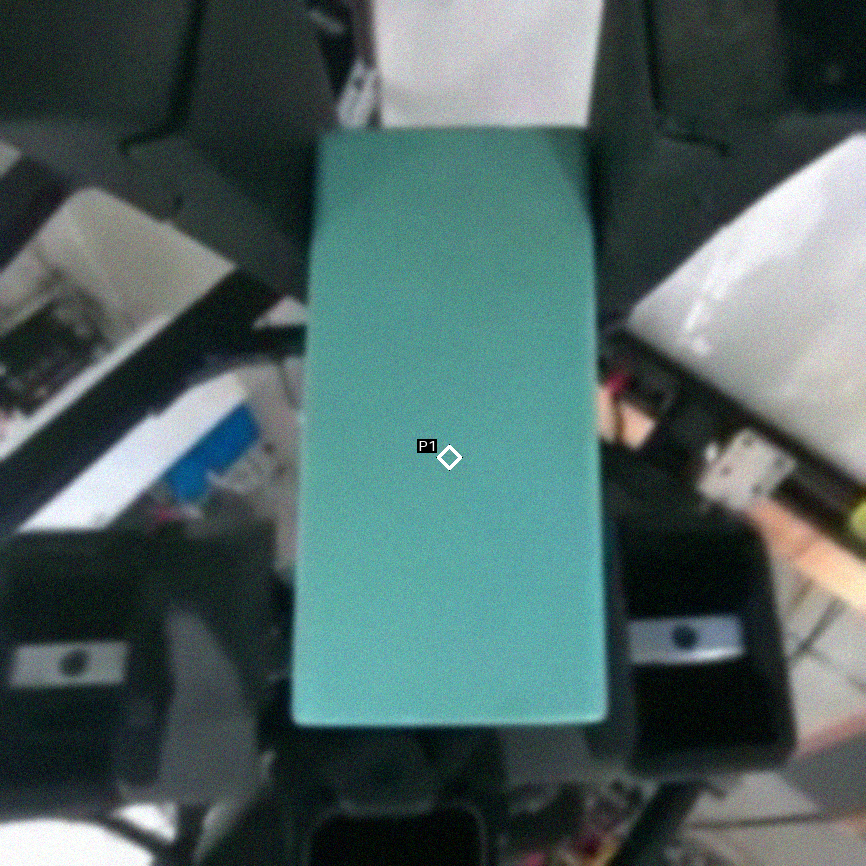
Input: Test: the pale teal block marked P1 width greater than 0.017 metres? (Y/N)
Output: Y
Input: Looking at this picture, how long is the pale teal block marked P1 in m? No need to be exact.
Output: 0.06 metres
